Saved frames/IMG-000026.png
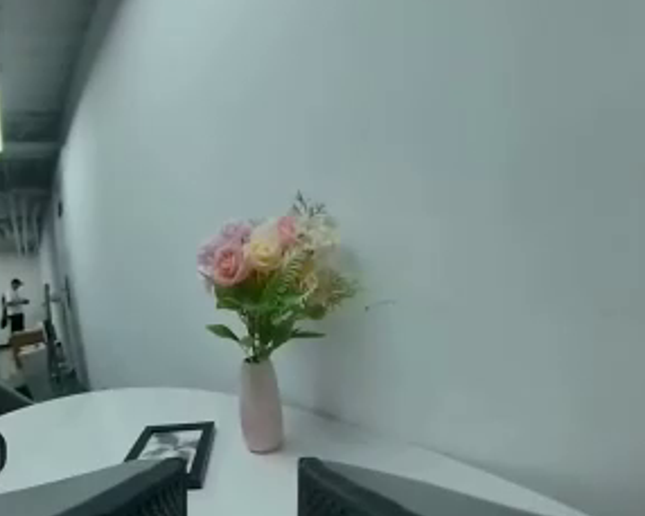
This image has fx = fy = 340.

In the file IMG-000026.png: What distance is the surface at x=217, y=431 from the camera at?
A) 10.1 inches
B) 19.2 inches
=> B
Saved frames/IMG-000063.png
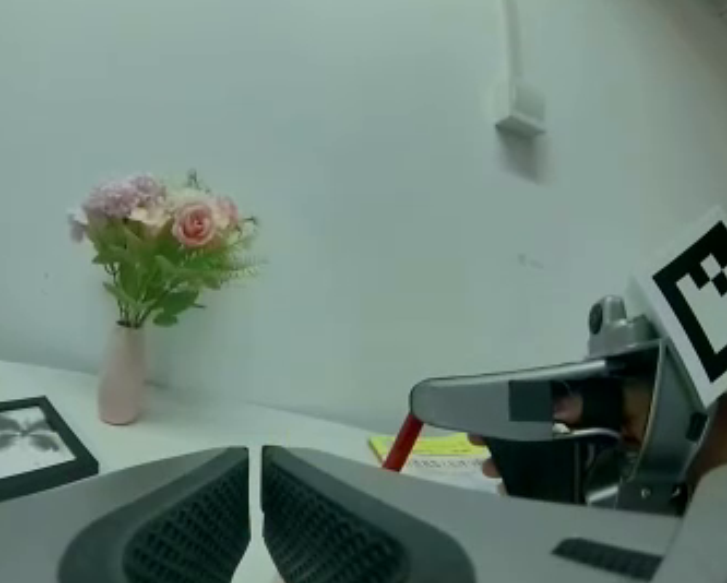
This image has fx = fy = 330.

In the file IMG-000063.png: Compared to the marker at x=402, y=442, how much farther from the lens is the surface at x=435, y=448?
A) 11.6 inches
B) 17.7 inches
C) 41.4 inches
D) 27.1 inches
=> A
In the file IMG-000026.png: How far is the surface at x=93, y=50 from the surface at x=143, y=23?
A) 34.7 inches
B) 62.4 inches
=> A
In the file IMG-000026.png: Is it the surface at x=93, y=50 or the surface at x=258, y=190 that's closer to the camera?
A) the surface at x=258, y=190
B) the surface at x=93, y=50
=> A
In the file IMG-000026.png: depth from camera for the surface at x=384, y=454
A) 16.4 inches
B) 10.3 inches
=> A
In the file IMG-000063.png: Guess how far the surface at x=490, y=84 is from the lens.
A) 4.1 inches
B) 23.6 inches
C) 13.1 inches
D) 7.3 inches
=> B
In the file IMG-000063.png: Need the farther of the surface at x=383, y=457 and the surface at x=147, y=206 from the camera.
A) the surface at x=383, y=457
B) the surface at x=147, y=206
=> A
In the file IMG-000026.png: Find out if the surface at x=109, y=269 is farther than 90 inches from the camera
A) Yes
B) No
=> B
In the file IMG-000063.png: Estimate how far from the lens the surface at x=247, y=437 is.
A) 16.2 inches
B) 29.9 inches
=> A
